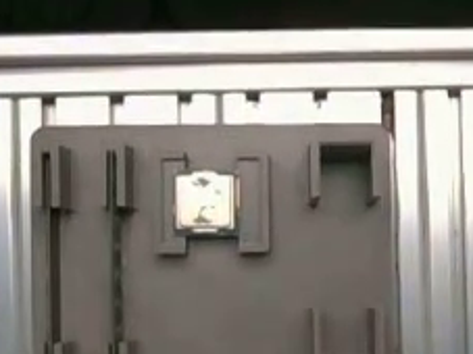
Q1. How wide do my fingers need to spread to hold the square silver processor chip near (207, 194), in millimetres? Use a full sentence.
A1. Width-wise, the square silver processor chip near (207, 194) comes in at 34 millimetres.

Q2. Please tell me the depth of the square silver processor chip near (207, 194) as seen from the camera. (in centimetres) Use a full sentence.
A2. From the lens, the square silver processor chip near (207, 194) is about 46.4 centimetres away.

